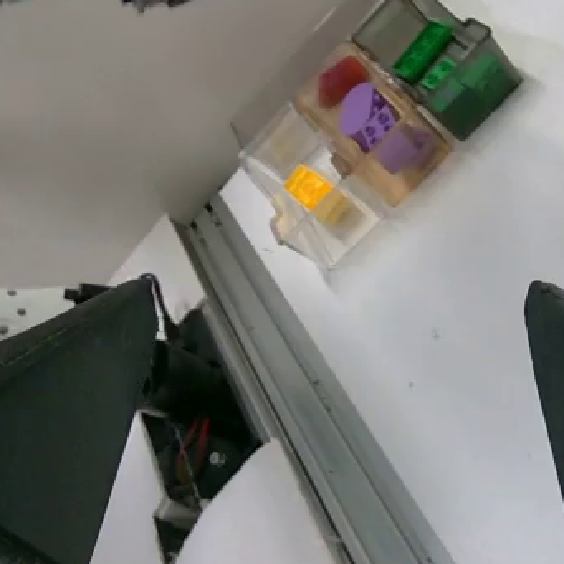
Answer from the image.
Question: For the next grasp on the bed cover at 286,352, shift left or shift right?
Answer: can't see any bed cover

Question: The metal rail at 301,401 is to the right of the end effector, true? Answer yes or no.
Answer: no

